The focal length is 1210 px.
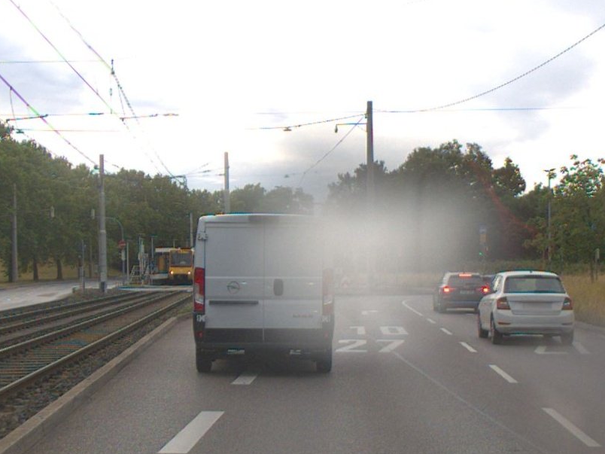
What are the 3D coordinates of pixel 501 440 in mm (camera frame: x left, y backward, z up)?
(-1663, -10138, -1698)

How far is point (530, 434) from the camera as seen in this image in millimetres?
10611

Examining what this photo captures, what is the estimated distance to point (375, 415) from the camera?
38.5 feet

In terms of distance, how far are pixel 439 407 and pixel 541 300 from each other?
1208 centimetres

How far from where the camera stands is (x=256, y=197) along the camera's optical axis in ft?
54.6

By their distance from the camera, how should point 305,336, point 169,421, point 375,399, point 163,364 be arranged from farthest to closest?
point 163,364, point 305,336, point 375,399, point 169,421

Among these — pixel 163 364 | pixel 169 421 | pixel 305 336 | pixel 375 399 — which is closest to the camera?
pixel 169 421

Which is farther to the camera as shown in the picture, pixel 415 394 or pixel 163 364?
pixel 163 364

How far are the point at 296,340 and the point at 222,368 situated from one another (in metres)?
1.16

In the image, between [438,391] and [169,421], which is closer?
[169,421]

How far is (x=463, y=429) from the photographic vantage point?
1099 centimetres

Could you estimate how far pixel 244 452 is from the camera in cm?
938

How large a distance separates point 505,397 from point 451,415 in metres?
1.71

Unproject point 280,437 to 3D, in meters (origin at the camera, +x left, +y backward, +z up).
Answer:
(0.19, -10.28, -1.70)

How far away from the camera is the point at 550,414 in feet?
39.4

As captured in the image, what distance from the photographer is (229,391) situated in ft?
45.9

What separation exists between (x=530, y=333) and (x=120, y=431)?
16042 millimetres

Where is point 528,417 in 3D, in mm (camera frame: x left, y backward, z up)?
(-2210, -11876, -1775)

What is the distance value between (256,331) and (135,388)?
8.92 feet

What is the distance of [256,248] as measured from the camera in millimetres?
16639

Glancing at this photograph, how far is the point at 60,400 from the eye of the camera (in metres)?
11.8

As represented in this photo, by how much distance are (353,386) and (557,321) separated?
34.7ft
